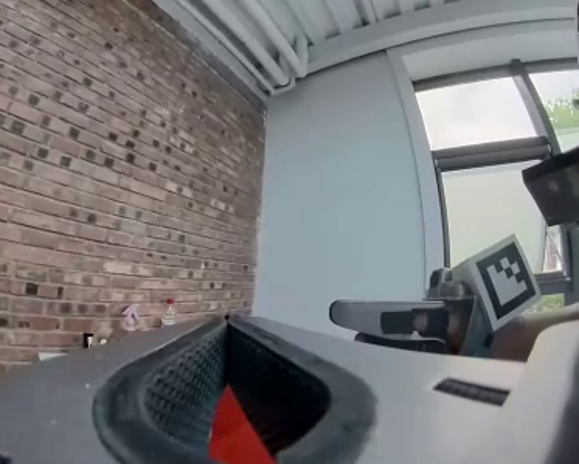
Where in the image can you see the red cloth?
[241,453]

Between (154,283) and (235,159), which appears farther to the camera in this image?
(235,159)

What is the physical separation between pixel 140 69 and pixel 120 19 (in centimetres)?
29.4

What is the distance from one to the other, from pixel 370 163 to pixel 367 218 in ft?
1.111

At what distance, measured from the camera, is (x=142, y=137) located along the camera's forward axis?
83.5 cm

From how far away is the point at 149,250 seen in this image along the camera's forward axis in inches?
35.24

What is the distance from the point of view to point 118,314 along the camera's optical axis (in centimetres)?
75.7

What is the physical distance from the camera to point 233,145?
1.440 metres

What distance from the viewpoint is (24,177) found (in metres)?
0.422

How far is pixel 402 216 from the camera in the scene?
1.328 m

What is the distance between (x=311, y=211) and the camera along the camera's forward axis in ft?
5.140

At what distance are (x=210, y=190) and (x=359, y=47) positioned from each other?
1487mm

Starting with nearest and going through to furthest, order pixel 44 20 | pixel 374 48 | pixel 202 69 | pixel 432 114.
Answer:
1. pixel 44 20
2. pixel 202 69
3. pixel 374 48
4. pixel 432 114

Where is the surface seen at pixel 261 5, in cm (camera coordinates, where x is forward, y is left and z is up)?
(96.5, 7.0, 125.2)

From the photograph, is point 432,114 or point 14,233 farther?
point 432,114

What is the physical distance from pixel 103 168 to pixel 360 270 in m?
1.389

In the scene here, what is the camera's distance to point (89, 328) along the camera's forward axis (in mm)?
641

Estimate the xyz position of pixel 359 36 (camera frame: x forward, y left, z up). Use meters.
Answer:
(1.441, -0.611, 1.408)
